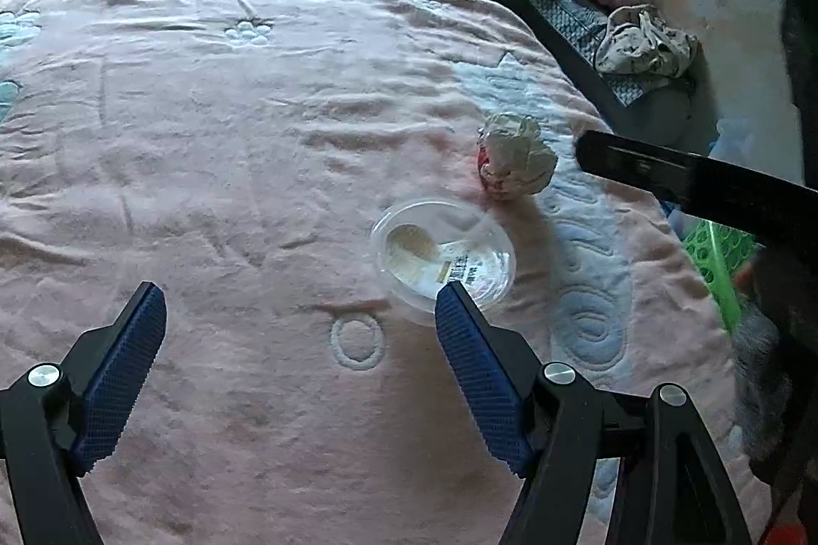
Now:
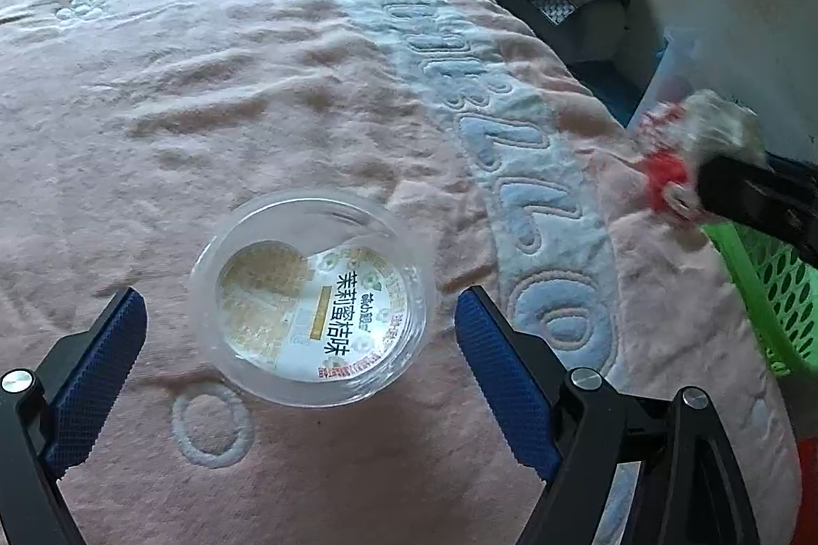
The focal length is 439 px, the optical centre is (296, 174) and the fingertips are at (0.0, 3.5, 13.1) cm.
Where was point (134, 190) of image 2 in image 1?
[310, 181]
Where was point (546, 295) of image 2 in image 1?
[579, 301]
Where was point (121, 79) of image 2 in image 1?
[294, 100]
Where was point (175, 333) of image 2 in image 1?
[339, 278]
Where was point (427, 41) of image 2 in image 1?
[517, 111]
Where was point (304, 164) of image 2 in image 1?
[430, 184]
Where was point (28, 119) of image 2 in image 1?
[216, 113]
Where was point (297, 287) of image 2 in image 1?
[430, 257]
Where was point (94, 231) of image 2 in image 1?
[280, 204]
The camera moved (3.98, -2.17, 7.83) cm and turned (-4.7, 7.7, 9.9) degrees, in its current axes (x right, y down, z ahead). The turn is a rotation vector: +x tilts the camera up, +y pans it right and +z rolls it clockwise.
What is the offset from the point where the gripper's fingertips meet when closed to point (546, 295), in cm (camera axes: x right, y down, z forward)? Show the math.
Match in image 1: (579, 301)
Lens distortion: significant, but it mostly cancels in the depth
Without the rotation = (579, 301) rotated by (4.7, -7.7, -9.9) degrees = (511, 214)
Shift in y = 214 - 295 = -81 px
Pixels from centre = 214 - 174 = 40 px
Depth = (focal length * move down - pixels from centre * move ahead) / shift = (439 * (-2.17) - 40 * 7.83) / (-81) = (-952.63 - 313.2) / (-81) = -1265.83 / (-81) = 15.6 cm
Right of the camera: about 10.3 cm
Down from the camera: about 5.1 cm
Offset = (right, down, depth) - fingertips = (10.3, 5.1, 15.6) - (0.0, 3.5, 13.1) = (10.3, 1.6, 2.5) cm
Between the fingers? no
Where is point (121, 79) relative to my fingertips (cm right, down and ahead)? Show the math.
Match in image 1: (294, 100)
Lens distortion: too large to triangulate
Depth: about 21.7 cm
Right of the camera: about -9.3 cm
Down from the camera: about -5.1 cm
Offset = (right, down, depth) - fingertips = (-9.3, -5.1, 21.7) - (0.0, 3.5, 13.1) = (-9.3, -8.6, 8.6) cm
Between the fingers? no
